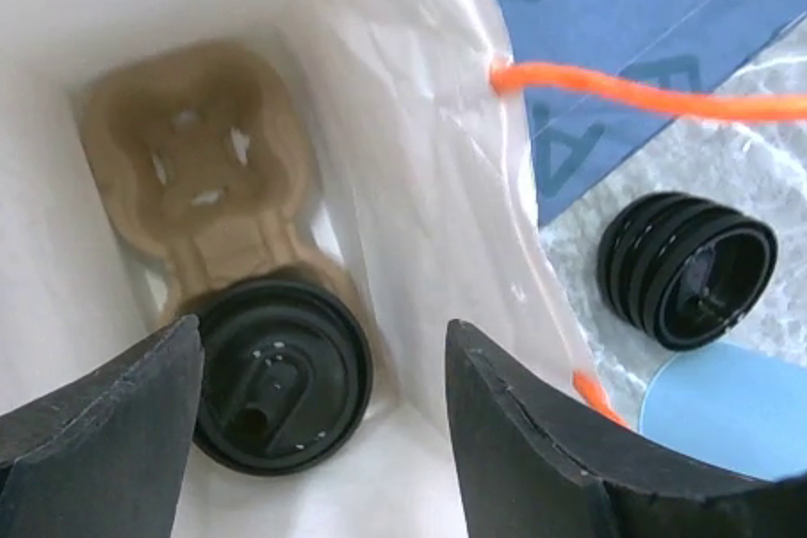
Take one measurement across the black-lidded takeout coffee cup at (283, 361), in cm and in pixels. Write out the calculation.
Physical size ≈ 8.9 cm
Edges: (283, 269), (283, 474)
Size in the image = 474 − 269 = 205 px
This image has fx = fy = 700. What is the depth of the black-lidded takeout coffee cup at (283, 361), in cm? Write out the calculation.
Depth = focal length × physical size ÷ size in the image = 700 × 8.9 ÷ 205 = 30.4 cm
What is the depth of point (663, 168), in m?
0.456
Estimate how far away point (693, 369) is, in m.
0.453
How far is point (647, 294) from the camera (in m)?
0.395
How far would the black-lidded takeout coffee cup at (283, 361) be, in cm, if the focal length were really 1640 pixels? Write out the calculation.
Depth = focal length × physical size ÷ size in the image = 1640 × 8.9 ÷ 205 = 71.2 cm
